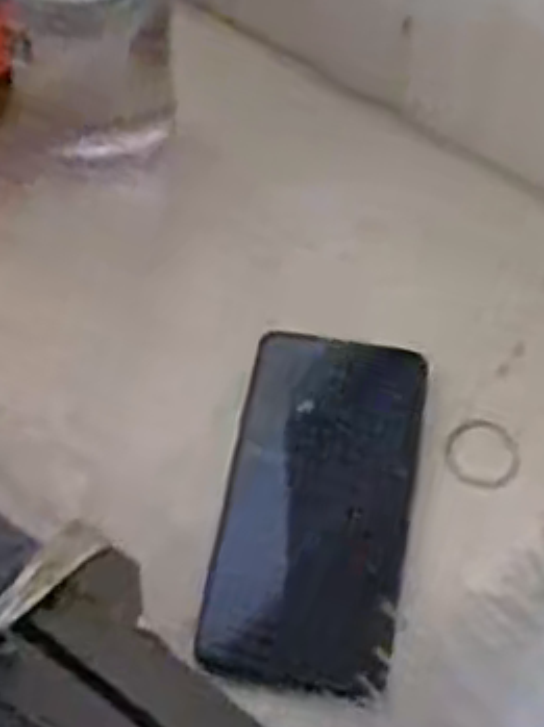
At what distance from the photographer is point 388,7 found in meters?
0.611

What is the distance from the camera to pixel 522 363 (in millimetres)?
571

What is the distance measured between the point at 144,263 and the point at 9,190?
0.079m

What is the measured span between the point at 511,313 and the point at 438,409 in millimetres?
64

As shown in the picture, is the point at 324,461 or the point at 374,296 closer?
the point at 324,461

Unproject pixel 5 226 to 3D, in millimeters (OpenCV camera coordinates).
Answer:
(-132, -68, 604)

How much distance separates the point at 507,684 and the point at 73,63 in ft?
1.223

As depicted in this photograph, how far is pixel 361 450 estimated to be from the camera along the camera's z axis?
537 mm

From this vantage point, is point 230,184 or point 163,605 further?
point 230,184

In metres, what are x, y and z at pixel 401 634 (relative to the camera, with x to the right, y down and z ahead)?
(0.051, 0.107, 0.486)

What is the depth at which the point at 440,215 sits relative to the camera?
24.03 inches

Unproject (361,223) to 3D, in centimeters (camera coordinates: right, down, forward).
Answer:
(4.3, -6.8, 61.2)

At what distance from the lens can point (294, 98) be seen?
63.5 cm

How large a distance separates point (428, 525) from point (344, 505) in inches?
1.40

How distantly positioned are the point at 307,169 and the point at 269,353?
4.65 inches

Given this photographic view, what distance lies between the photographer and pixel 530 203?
60.8 centimetres

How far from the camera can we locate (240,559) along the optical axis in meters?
0.507

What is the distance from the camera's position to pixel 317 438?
0.539 m

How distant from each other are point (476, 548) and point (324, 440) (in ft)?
0.259

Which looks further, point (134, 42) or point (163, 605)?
point (134, 42)

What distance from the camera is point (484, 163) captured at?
0.618m
